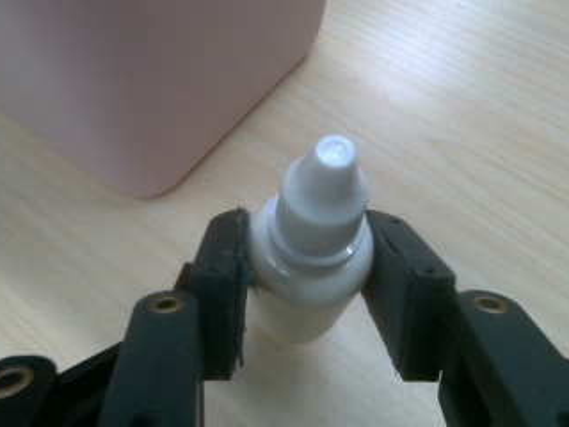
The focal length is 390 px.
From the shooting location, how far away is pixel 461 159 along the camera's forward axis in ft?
0.64

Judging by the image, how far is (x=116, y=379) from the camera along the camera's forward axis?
5.2 centimetres

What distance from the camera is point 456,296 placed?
0.237 feet

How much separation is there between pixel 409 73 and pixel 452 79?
0.03 m

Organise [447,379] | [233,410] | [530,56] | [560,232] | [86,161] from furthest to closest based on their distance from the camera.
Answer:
[530,56]
[560,232]
[86,161]
[233,410]
[447,379]

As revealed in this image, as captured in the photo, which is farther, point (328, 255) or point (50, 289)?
point (50, 289)

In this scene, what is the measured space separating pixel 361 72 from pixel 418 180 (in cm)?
7.2

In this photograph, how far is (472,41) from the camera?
0.24 m

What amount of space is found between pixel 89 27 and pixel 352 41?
0.559 feet

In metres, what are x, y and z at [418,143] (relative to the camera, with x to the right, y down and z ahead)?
(0.067, -0.035, 0.196)

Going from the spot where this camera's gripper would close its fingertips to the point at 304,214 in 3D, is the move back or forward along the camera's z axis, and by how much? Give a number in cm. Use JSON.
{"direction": "back", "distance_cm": 3.8}

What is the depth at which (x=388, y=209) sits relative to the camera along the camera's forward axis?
0.578 ft

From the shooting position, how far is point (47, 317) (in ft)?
0.46

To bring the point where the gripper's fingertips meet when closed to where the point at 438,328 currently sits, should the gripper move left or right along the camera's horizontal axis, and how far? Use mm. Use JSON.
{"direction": "right", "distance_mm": 25}

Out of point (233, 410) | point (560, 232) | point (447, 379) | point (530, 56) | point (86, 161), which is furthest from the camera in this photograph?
point (530, 56)

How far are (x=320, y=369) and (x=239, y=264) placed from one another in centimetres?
8.0

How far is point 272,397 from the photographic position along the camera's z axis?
135 millimetres

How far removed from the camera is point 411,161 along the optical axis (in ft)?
0.62

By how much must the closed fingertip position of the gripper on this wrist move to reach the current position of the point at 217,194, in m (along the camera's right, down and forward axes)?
(-0.033, -0.015, 0.057)

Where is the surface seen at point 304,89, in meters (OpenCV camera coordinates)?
(0.011, -0.065, 0.204)

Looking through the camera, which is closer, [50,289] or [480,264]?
[50,289]

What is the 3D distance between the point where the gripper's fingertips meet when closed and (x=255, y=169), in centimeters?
7.2

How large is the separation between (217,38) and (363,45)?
0.403 feet

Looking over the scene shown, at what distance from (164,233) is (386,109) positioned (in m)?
0.13

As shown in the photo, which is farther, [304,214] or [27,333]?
[27,333]

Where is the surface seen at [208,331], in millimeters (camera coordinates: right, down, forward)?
(-14, 22, 73)

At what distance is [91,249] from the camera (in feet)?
0.50
